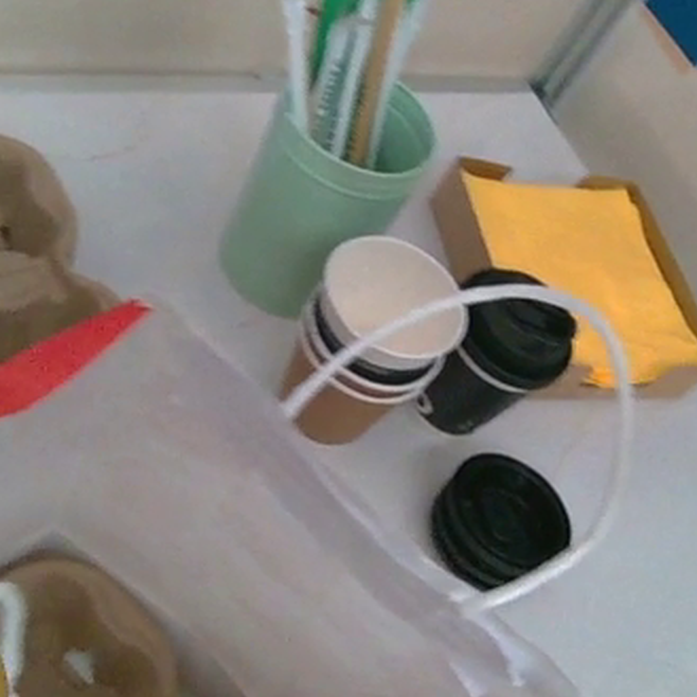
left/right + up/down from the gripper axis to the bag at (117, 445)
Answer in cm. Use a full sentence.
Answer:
To center the bag at (117, 445) on the tool axis, the gripper moves 11.8 cm left and 10.8 cm down.
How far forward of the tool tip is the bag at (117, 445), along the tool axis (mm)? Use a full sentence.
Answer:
In the gripper's forward direction, the gap from the tips to the bag at (117, 445) measures 215 mm.
